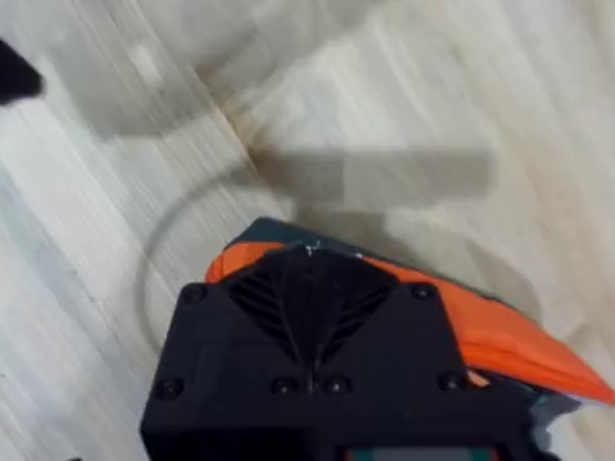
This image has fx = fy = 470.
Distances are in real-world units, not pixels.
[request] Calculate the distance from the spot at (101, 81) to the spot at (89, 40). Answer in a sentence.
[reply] The actual distance between the spot at (101, 81) and the spot at (89, 40) is close to 2.6 cm.
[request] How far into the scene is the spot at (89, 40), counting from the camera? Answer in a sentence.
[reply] Seen from the camera, the spot at (89, 40) lies at a depth of 28.9 cm.
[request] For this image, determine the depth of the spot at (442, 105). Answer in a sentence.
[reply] From where the picture was taken, the spot at (442, 105) is about 30.0 cm away.
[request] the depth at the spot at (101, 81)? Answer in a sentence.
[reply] The z-distance from the camera to the spot at (101, 81) is 29.3 cm.
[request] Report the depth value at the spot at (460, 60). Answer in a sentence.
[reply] The range from the camera to the spot at (460, 60) is 29.6 cm.
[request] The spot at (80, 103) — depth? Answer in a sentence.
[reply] The estimated depth of the spot at (80, 103) from the camera is 29.4 cm.
